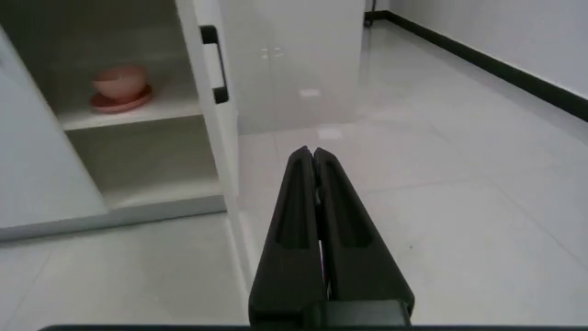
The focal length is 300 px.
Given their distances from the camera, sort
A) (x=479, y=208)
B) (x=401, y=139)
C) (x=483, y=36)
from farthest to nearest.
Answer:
(x=483, y=36), (x=401, y=139), (x=479, y=208)

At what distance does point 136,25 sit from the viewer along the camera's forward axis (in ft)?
3.49

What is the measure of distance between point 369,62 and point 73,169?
186.2cm

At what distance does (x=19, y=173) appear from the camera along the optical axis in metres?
0.80

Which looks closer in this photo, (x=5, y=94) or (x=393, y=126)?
(x=5, y=94)

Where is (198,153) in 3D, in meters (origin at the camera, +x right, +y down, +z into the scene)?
(-0.350, -0.051, 1.113)

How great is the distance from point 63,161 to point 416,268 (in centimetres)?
100.2

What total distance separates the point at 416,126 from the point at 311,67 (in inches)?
21.74

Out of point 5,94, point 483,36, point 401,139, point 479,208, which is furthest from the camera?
point 483,36

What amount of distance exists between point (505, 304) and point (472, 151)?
2.132ft

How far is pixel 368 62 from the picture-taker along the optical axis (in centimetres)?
209.7

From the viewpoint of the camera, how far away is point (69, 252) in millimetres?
947

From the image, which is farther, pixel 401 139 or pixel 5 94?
pixel 401 139

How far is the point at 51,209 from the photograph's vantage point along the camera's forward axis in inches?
35.12

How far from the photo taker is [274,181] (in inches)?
44.45

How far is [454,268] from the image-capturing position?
2.567ft

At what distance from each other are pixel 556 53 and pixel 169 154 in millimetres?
1836

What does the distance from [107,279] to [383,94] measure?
1.51 meters

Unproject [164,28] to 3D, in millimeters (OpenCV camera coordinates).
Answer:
(-475, -515, 1097)

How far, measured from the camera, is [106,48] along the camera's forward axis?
1.09 meters

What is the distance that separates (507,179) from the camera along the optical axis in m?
1.03

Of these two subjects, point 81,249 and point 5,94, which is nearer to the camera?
point 5,94

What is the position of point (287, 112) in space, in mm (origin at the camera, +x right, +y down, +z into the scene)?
(-24, -264, 1455)
